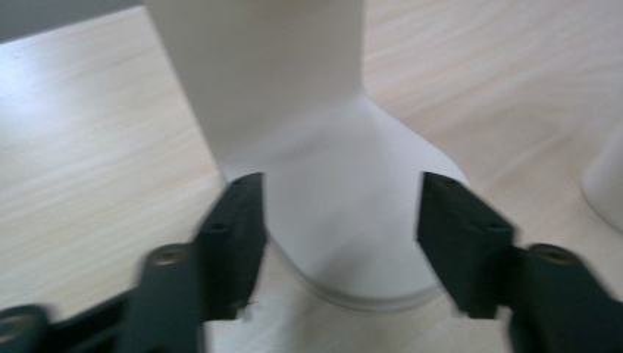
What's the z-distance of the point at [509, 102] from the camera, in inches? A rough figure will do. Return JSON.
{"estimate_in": 8}
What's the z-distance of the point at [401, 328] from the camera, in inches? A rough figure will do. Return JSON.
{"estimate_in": 5}
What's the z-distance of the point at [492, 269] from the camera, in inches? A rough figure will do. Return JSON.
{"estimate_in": 3}
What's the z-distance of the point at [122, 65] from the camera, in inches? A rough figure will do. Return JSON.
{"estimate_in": 11}
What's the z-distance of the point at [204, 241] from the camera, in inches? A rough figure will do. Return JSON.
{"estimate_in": 3}
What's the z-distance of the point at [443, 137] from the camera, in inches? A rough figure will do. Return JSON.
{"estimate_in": 8}
